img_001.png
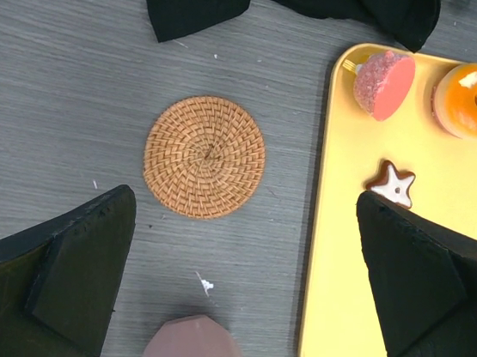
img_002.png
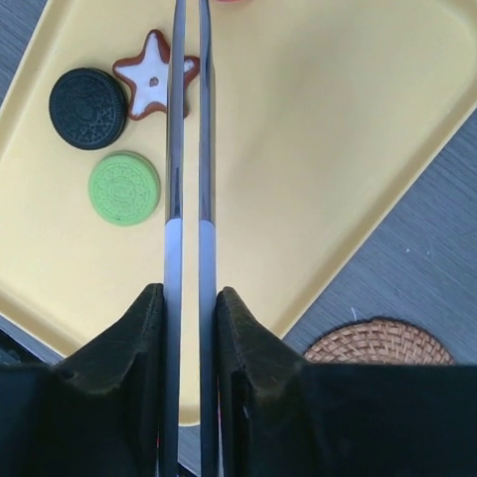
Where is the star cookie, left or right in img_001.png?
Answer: right
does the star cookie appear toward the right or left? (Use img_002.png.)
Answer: left
